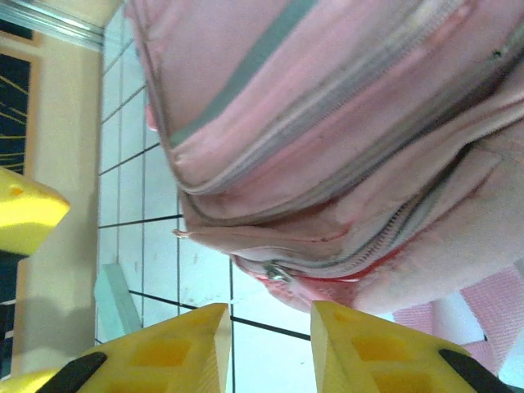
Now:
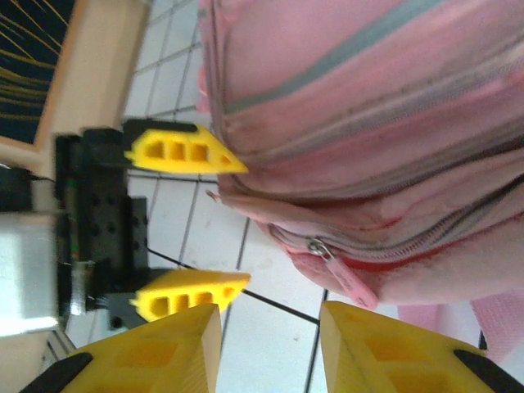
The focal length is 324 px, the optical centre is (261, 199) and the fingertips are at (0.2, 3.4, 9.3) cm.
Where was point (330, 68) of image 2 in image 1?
[249, 77]
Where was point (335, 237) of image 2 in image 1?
[289, 258]
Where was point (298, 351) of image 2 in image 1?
[305, 374]
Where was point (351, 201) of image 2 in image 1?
[309, 211]
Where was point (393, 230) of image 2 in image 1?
[345, 239]
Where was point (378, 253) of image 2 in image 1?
[334, 269]
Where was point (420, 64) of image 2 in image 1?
[332, 51]
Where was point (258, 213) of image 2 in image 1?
[218, 245]
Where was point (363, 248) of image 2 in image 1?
[318, 266]
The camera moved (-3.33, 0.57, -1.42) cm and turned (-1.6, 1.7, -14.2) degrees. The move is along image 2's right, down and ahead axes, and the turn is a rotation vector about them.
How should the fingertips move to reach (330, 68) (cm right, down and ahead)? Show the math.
Same point in image 1: (249, 77)
Lens distortion: small
Corrected for the turn = (249, 77) rotated by (1.6, -1.7, 14.2) degrees = (271, 66)
Shift in x = 271 − 330 = -59 px
Pixels from centre = 271 − 261 = 10 px
Depth = (focal length × move right − pixels from centre × move ahead) / shift = (324 × (-3.33) − 10 × (-1.42)) / (-59) = (-1078.92 − (-14.2)) / (-59) = -1064.72 / (-59) = 18.0 cm
Right of the camera = (x − centre x) × depth / focal length = (330 − 261) × 18.0 / 324 = 3.8 cm
Down from the camera = (y − centre y) × depth / focal length = (68 − 199) × 18.0 / 324 = -7.3 cm
From the fingertips = (right, down, depth) − fingertips = (3.8, -7.3, 18.0) − (0.2, 3.4, 9.3) = (3.6, -10.7, 8.7) cm
Between the fingers? no
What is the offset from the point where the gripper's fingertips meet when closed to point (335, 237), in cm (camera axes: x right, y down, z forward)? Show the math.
Same point in image 1: (289, 258)
Lens distortion: small
Corrected for the turn = (289, 258) rotated by (1.6, -1.7, 14.2) degrees = (265, 253)
Shift in x = 265 − 335 = -70 px
Pixels from centre = 265 − 261 = 4 px
Depth = (focal length × move right − pixels from centre × move ahead) / shift = (324 × (-3.33) − 4 × (-1.42)) / (-70) = (-1078.92 − (-5.68)) / (-70) = -1073.24 / (-70) = 15.3 cm
Right of the camera = (x − centre x) × depth / focal length = (335 − 261) × 15.3 / 324 = 3.5 cm
Down from the camera = (y − centre y) × depth / focal length = (237 − 199) × 15.3 / 324 = 1.8 cm
From the fingertips = (right, down, depth) − fingertips = (3.5, 1.8, 15.3) − (0.2, 3.4, 9.3) = (3.3, -1.6, 6.0) cm
Between the fingers? no
